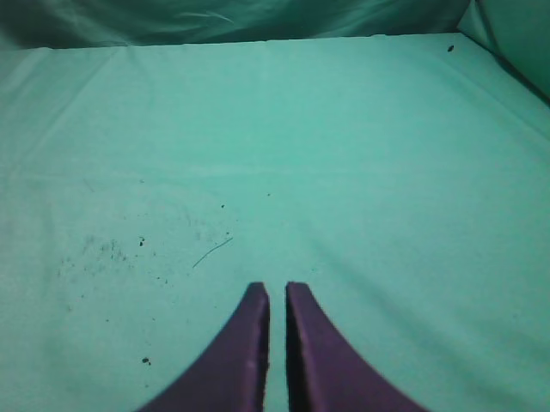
For this image, is the surface at (306, 127) less than 33 cm away from the camera? Write 1 for yes and 0 for no.
=> 0
What's the camera's distance to the surface at (325, 14)? A rough figure will do.
=> 65 cm
The surface at (10, 200) closer than the surface at (146, 357)? Write 1 for yes and 0 for no.
=> 0
The surface at (447, 39) is less than 50 cm from camera, true? Write 1 for yes and 0 for no.
=> 0
